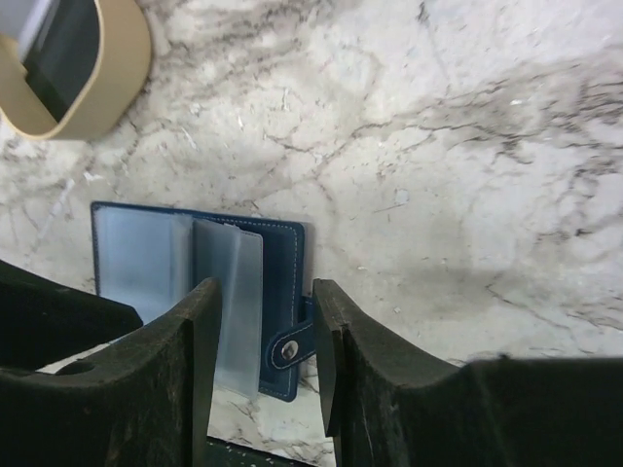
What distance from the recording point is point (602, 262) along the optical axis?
0.186 meters

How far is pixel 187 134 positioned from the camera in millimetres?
250

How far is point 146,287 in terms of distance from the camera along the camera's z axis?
10.57 inches

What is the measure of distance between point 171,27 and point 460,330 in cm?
23.2

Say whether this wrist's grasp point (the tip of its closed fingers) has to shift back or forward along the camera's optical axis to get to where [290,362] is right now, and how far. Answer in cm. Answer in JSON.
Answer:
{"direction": "forward", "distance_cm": 5.8}

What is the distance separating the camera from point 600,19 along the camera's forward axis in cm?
17.3

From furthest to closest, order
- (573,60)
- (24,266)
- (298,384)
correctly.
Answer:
(24,266) → (298,384) → (573,60)

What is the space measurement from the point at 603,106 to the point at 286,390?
0.664 ft

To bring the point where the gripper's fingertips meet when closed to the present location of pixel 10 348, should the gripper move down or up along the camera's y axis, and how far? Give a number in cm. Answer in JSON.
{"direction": "down", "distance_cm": 3.5}

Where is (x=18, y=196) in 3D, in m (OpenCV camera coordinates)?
(-0.228, -0.029, 0.314)

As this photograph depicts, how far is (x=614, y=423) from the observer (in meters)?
0.032

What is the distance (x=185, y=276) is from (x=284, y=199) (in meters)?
0.080

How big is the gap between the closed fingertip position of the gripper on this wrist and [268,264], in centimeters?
8.3

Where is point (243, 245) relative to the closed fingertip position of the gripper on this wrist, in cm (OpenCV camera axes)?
(-2.2, -1.3, 8.0)

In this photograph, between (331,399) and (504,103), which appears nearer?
(331,399)

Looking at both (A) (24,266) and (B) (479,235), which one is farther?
(A) (24,266)

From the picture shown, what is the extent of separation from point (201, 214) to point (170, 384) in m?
0.182

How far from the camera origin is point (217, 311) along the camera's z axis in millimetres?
137

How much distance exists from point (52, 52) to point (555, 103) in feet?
0.942

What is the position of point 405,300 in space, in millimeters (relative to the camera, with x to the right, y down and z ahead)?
(48, 34, 219)

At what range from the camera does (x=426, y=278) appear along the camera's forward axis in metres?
0.214

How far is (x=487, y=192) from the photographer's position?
0.649 ft

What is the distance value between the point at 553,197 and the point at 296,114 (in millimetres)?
128

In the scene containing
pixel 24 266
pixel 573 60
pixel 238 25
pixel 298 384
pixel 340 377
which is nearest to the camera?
pixel 340 377

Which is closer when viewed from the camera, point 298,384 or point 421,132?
point 421,132

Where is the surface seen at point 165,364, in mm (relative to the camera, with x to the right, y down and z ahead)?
(-28, 25, 78)

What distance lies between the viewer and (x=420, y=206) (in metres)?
0.209
